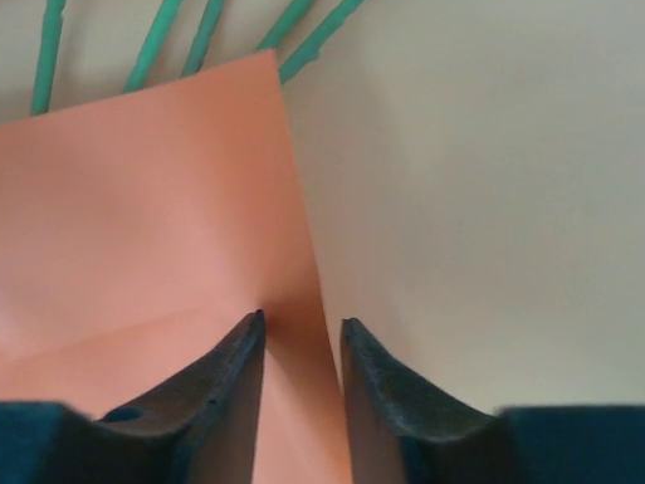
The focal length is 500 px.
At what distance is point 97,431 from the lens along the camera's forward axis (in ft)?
0.127

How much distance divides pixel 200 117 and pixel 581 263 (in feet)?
0.468

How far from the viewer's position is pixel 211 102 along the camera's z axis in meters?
0.142

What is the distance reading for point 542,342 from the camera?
0.625 feet

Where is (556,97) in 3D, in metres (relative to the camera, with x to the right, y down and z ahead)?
(0.077, -0.048, 0.167)

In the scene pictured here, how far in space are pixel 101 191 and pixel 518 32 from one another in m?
0.139

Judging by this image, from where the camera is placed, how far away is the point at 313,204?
172 millimetres

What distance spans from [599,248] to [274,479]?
14.4cm

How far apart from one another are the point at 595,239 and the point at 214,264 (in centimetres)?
13.5

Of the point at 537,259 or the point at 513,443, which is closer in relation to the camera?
the point at 513,443

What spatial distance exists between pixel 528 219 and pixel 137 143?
0.133 m

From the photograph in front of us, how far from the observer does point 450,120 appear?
0.547ft

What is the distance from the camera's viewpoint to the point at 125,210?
14.8 centimetres

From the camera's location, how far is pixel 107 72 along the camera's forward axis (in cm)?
15.6

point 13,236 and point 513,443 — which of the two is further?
point 13,236

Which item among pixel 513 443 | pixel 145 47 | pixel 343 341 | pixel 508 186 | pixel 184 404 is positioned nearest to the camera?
pixel 513 443

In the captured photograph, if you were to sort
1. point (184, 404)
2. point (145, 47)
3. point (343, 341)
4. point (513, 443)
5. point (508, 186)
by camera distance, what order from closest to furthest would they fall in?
point (513, 443), point (184, 404), point (343, 341), point (145, 47), point (508, 186)

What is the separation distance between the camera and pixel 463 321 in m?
0.187

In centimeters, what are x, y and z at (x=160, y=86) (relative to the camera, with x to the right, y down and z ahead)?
(-4.6, -4.4, 13.9)

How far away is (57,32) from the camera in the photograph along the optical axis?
152mm

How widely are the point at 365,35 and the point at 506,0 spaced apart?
4.5 cm

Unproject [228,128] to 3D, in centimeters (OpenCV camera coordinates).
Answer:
(-2.7, -3.3, 14.3)

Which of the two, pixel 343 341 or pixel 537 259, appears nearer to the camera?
pixel 343 341
